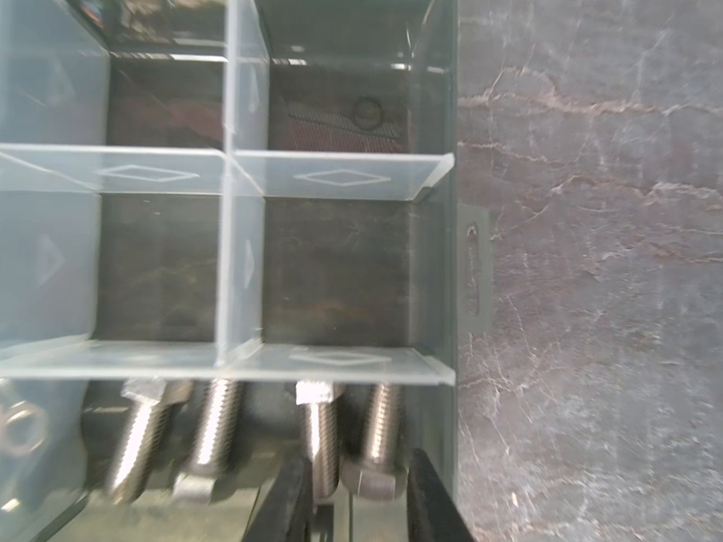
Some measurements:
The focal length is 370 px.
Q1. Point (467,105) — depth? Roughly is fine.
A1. 18 centimetres

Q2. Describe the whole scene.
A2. A clear plastic organizer with several compartments sits on a grey, cracked-looking surface. Metal bolts lie in the nearest section, while the middle compartments look empty. Two dark gripper fingers reach in from the bottom edge.

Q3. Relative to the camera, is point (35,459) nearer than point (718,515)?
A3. yes

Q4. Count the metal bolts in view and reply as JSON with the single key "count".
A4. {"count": 4}

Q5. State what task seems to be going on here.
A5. The gripper seems to be picking up or placing bolts in a compartmented organizer.

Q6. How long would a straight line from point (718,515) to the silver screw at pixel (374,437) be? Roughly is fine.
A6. 17 centimetres

